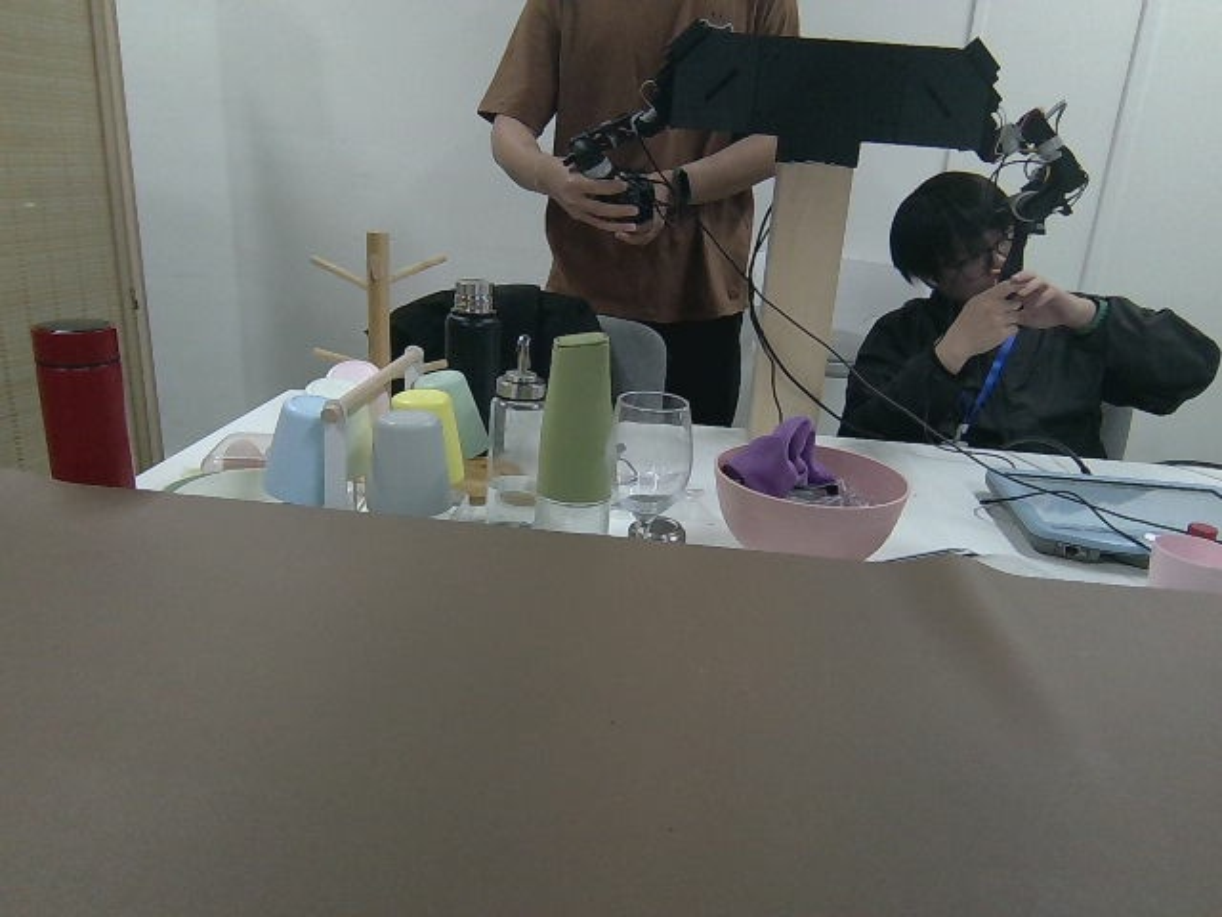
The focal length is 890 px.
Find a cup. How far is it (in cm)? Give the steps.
Position in the image: (409, 476)
Edge pixels: (373, 463), (447, 463)
Span in the image = 447 − 373 = 74 px
Physical span ≈ 6.3 cm
Distance = focal length × physical span ÷ span in the image = 890 × 6.3 ÷ 74 = 75.8 cm
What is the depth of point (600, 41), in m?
1.486
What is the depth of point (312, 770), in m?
0.422
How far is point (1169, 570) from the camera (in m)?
0.811
